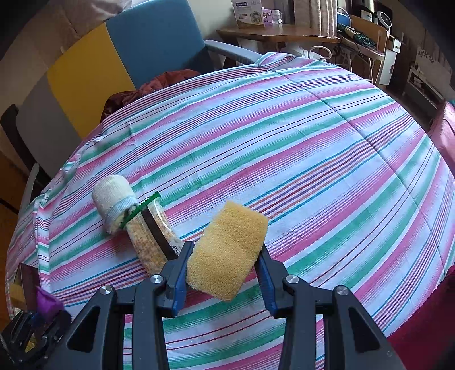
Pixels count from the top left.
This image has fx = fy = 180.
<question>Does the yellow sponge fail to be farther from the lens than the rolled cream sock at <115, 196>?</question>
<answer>Yes</answer>
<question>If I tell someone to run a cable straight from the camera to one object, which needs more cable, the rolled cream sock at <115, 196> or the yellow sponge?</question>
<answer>The rolled cream sock</answer>
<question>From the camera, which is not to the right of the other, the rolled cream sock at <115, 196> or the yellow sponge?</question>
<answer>The rolled cream sock</answer>
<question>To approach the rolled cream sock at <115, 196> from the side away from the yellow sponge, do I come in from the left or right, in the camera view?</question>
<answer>Left</answer>
